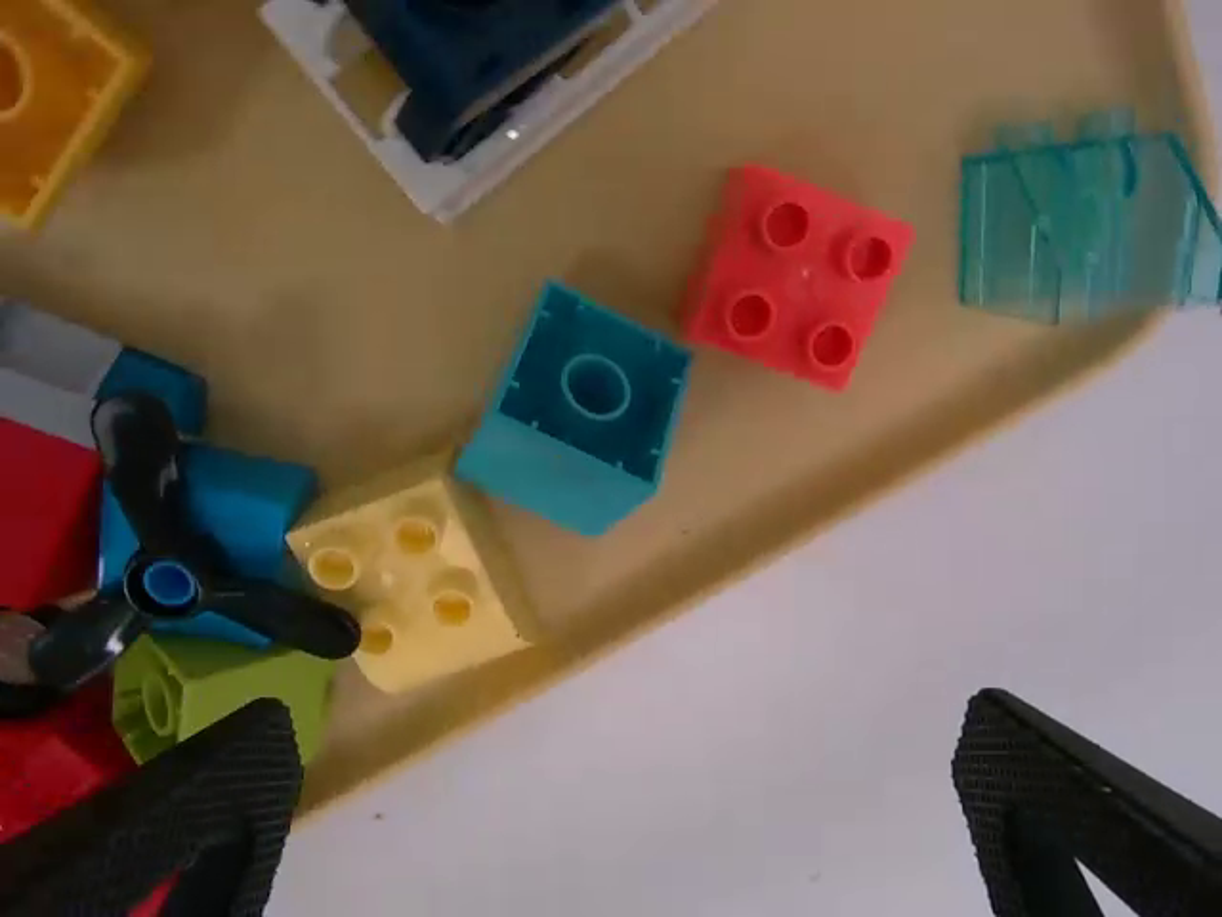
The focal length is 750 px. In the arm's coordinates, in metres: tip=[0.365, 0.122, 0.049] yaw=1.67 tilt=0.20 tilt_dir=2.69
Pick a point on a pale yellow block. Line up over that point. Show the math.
Pale yellow block: at (415, 579)
Going straight down, the gripper lands at: (595, 529)
Error right in the picture ~ -0.036 m
Error up in the picture ~ -0.001 m
Picture right, in the arm's axes = (cos(yaw), sin(yaw)) = (cos(1.67), sin(1.67)) = (-0.099, 0.995)
Picture up, in the arm's axes = (-sin(yaw), cos(yaw)) = (-0.995, -0.099)
Move = error right * picture right + error up * picture up = -0.036 * (-0.099, 0.995) + (-0.001) * (-0.995, -0.099) = (0.005, -0.036) m
New position = tip + move = (0.365, 0.122) + (0.005, -0.036) = (0.370, 0.086) m
Length of the move = sqrt(0.005**2 + (-0.036)**2) = 0.036 m
Lined up already (within 0.02 m)? 0.036 >= 0.02, so no
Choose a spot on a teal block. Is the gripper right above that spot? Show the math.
Teal block: at (577, 430)
Going straight down, the gripper lands at: (595, 529)
Error right in the picture ~ -0.004 m
Error up in the picture ~ 0.029 m
Picture right, in the arm's axes = (cos(yaw), sin(yaw)) = (cos(1.67), sin(1.67)) = (-0.099, 0.995)
Picture up, in the arm's axes = (-sin(yaw), cos(yaw)) = (-0.995, -0.099)
Move = error right * picture right + error up * picture up = -0.004 * (-0.099, 0.995) + 0.029 * (-0.995, -0.099) = (-0.028, -0.007) m
New position = tip + move = (0.365, 0.122) + (-0.028, -0.007) = (0.337, 0.115) m
Length of the move = sqrt((-0.028)**2 + (-0.007)**2) = 0.029 m
Lined up (within 0.02 m)? 0.029 >= 0.02, so no
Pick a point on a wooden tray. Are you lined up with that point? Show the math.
Wooden tray: at (764, 541)
Going straight down, the gripper lands at: (595, 529)
Error right in the picture ~ 0.037 m
Error up in the picture ~ -0.003 m
Picture right, in the arm's axes = (cos(yaw), sin(yaw)) = (cos(1.67), sin(1.67)) = (-0.099, 0.995)
Picture up, in the arm's axes = (-sin(yaw), cos(yaw)) = (-0.995, -0.099)
Move = error right * picture right + error up * picture up = 0.037 * (-0.099, 0.995) + (-0.003) * (-0.995, -0.099) = (-0.001, 0.037) m
New position = tip + move = (0.365, 0.122) + (-0.001, 0.037) = (0.364, 0.159) m
Length of the move = sqrt((-0.001)**2 + 0.037**2) = 0.037 m
Lined up (within 0.02 m)? 0.037 >= 0.02, so no
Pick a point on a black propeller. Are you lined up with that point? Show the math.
Black propeller: at (163, 583)
Going straight down, the gripper lands at: (595, 529)
Error right in the picture ~ -0.079 m
Error up in the picture ~ 0.003 m
Picture right, in the arm's axes = (cos(yaw), sin(yaw)) = (cos(1.67), sin(1.67)) = (-0.099, 0.995)
Picture up, in the arm's axes = (-sin(yaw), cos(yaw)) = (-0.995, -0.099)
Move = error right * picture right + error up * picture up = -0.079 * (-0.099, 0.995) + 0.003 * (-0.995, -0.099) = (0.005, -0.079) m
New position = tip + move = (0.365, 0.122) + (0.005, -0.079) = (0.370, 0.043) m
Length of the move = sqrt(0.005**2 + (-0.079)**2) = 0.079 m
Lined up (within 0.02 m)? 0.079 >= 0.02, so no
